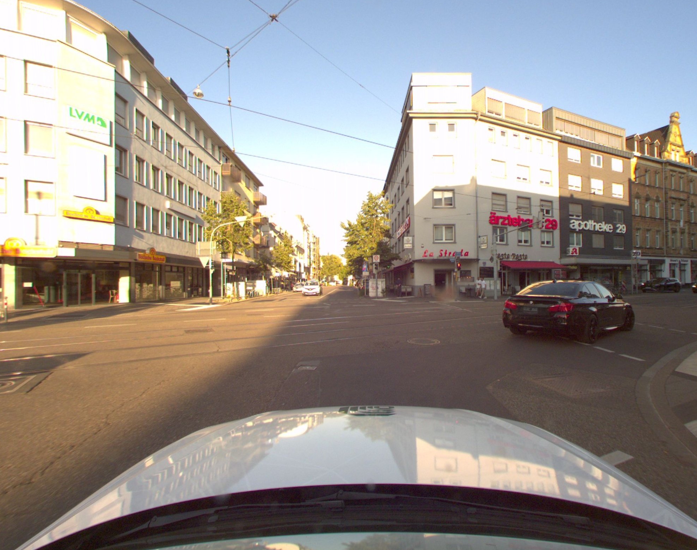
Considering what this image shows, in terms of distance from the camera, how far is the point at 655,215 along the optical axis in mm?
41190

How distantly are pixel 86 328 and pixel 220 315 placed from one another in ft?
15.7

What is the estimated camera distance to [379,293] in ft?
103

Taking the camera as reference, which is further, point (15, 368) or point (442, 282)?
point (442, 282)

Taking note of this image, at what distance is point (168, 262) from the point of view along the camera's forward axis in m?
23.9

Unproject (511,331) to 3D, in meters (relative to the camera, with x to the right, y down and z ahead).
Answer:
(4.24, 1.44, 8.67)

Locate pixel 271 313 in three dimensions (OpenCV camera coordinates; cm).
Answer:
(-360, 180, 1625)

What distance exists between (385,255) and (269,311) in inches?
688

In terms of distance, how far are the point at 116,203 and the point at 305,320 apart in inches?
633

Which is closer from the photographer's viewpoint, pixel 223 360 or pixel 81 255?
pixel 223 360

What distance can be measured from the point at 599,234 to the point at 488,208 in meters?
16.5

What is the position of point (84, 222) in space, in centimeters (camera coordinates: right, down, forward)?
(-1459, -288, 1959)

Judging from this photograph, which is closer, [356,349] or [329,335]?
[356,349]

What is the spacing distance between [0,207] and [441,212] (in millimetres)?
28571

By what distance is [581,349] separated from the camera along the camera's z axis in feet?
22.9

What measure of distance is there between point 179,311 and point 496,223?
26458 mm

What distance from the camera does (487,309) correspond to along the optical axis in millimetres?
16428

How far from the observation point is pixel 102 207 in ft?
66.6

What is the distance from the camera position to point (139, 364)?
626 cm

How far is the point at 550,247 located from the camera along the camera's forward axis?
33.7 meters

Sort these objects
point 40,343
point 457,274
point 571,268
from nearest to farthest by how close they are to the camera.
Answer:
point 40,343 < point 457,274 < point 571,268

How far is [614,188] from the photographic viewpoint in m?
37.9

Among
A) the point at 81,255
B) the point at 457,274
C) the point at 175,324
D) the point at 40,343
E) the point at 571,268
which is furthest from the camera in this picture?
the point at 571,268
